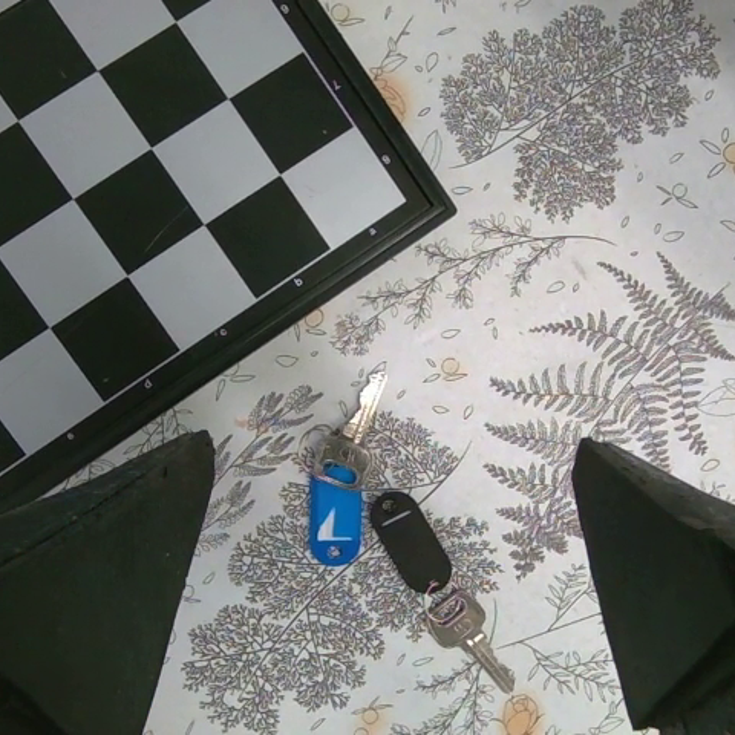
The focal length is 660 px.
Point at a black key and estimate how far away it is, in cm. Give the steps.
Position in the image: (397, 519)
Edge pixels: (383, 495), (438, 591)
Size in the image = √((438 - 383)² + (591 - 495)²) = 111 px
True size ≈ 4.8 cm
Depth = focal length · true size / size in the image = 660 · 4.8 / 111 = 28.5 cm
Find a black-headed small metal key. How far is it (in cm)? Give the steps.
Position in the image: (455, 616)
Edge pixels: (387, 493), (482, 668)
Size in the image = √((482 - 387)² + (668 - 493)²) = 199 px
True size ≈ 8.9 cm
Depth = focal length · true size / size in the image = 660 · 8.9 / 199 = 29.5 cm
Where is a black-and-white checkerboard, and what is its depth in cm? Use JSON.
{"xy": [72, 184], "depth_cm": 25.1}
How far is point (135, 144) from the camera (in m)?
0.253
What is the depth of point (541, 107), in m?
0.290
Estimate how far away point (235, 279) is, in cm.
25.8
